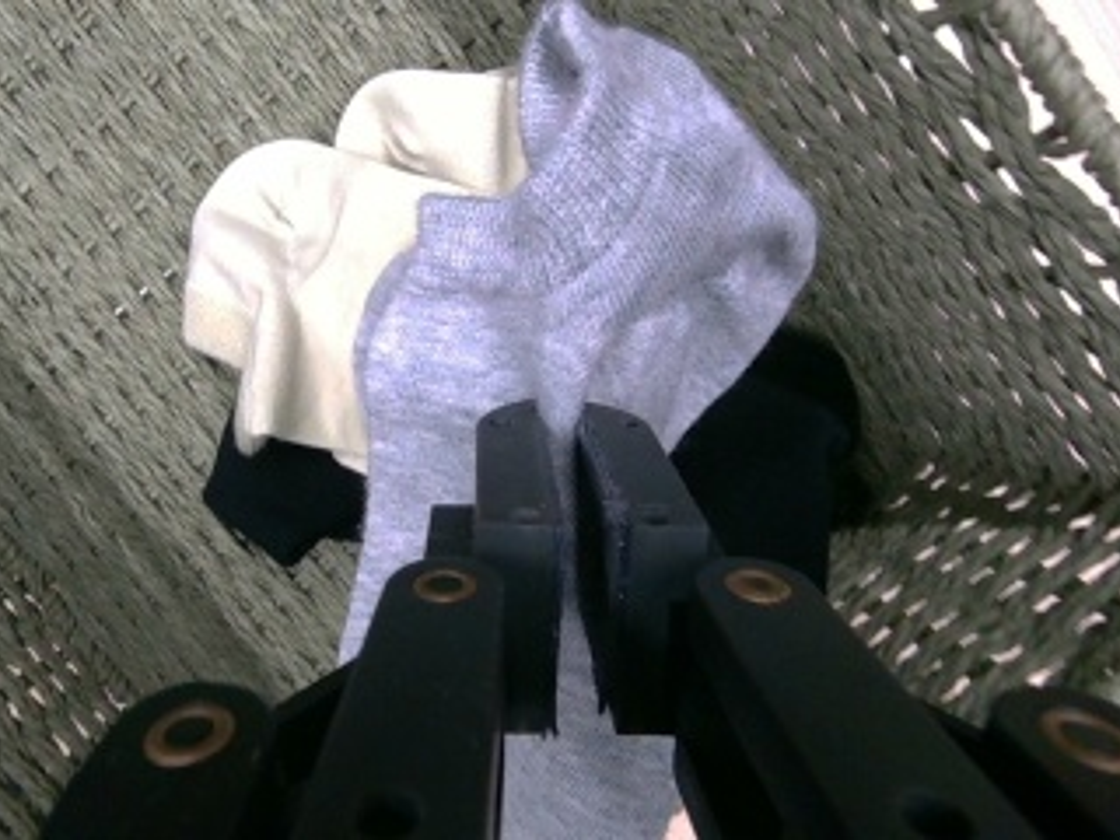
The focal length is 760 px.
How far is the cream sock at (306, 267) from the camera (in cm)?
20.9
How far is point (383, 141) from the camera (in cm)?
21.1
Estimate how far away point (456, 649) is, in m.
0.063
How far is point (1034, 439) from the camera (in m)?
0.178
